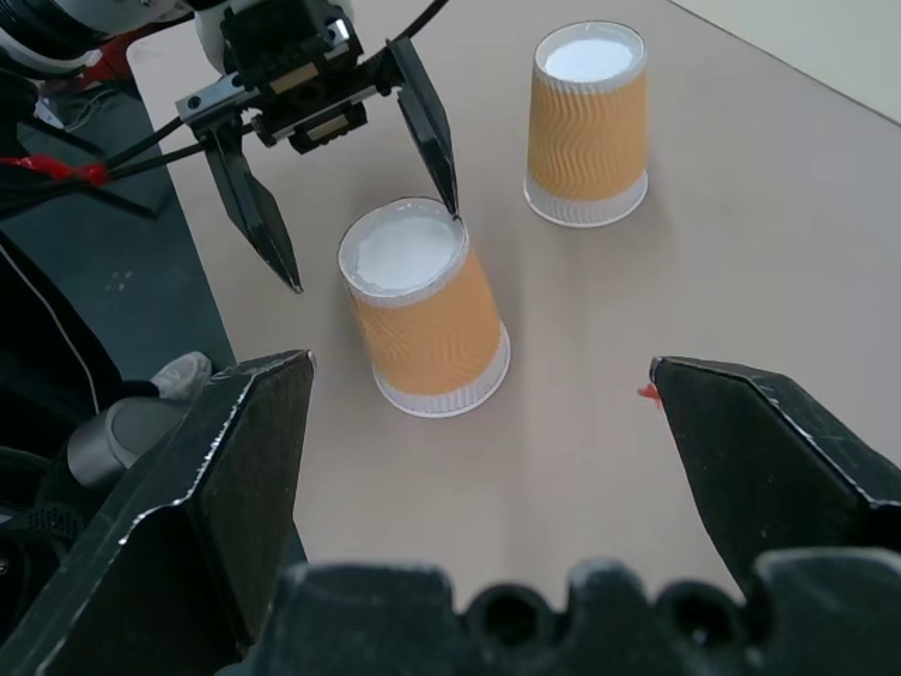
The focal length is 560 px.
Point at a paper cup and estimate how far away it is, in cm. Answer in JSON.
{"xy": [586, 179], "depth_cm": 30.0}
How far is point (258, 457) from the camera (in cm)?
7.1
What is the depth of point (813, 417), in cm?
6.7
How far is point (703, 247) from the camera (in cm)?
31.1
